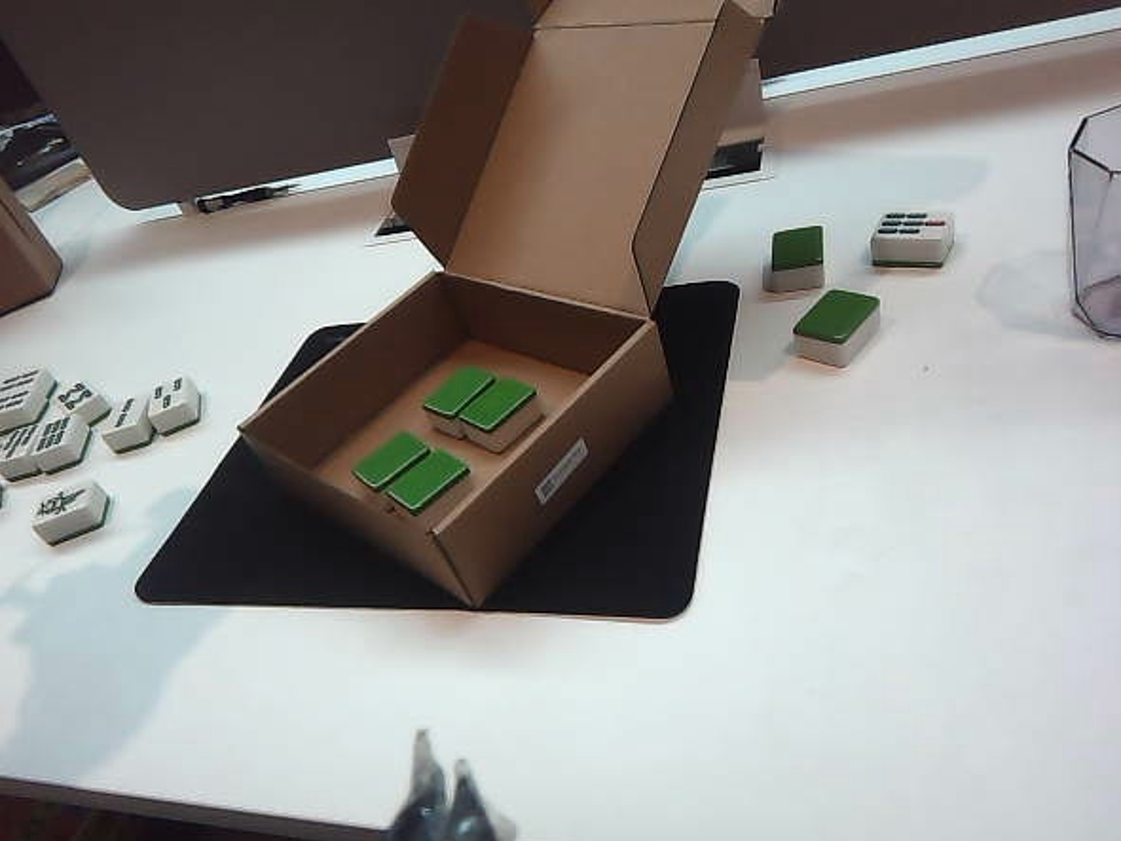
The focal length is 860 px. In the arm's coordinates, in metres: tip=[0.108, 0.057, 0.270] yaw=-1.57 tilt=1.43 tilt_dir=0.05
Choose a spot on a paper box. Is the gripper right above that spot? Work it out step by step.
Paper box: at (480, 515)
Spot straight below the gripper: below the picture
Gap right in the picture: about -0.084 m
Gap up in the picture: about 0.264 m
Picture right, in the arm's axes = (cos(yaw), sin(yaw)) = (cos(-1.57), sin(-1.57)) = (0.001, -1.000)
Picture up, in the arm's axes = (-sin(yaw), cos(yaw)) = (1.000, 0.001)
Move = gap right * picture right + gap up * picture up = -0.084 * (0.001, -1.000) + 0.264 * (1.000, 0.001) = (0.264, 0.084) m
Target = tip + move = (0.108, 0.057) + (0.264, 0.084) = (0.372, 0.141) m
Length of the move = sqrt(0.264^2 + 0.084^2) = 0.277 m
Lined up (within 0.02 m)? 0.277 >= 0.02, so no
